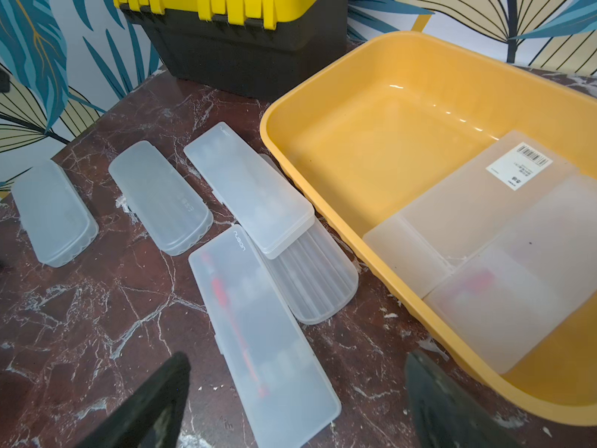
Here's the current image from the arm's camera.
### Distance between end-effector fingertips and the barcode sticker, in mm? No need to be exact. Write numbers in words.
two hundred ninety-three millimetres

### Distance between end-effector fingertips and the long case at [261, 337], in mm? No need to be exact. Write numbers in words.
one hundred fifty millimetres

